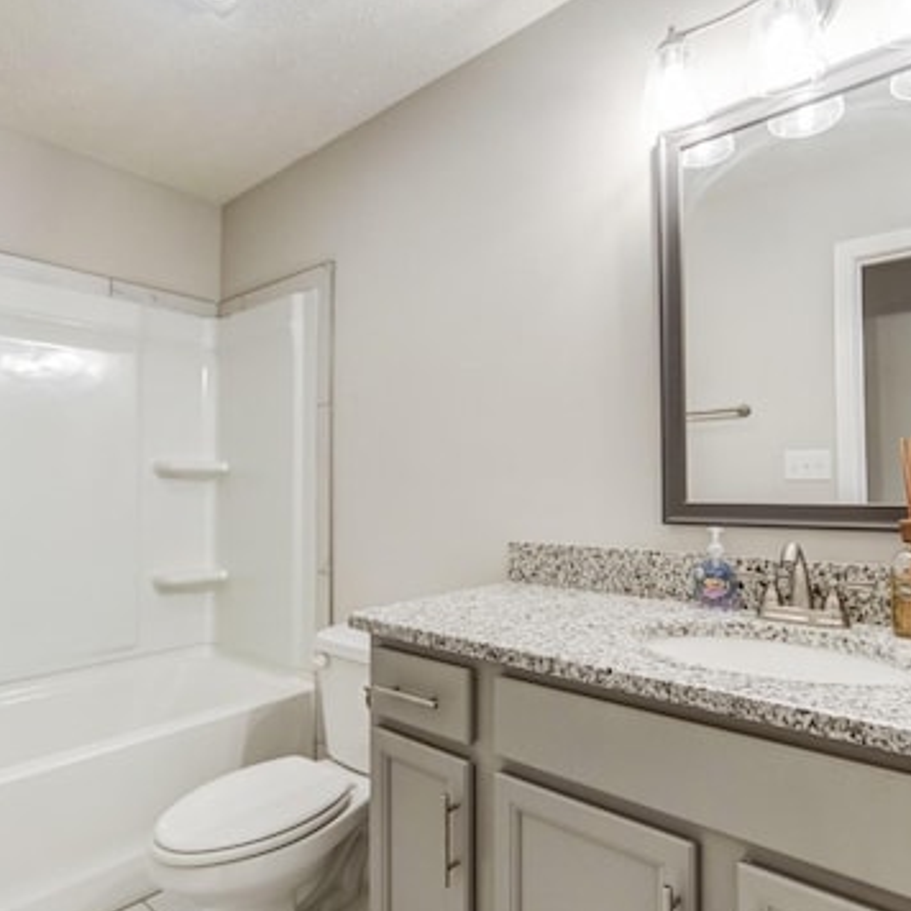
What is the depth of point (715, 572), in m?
1.325
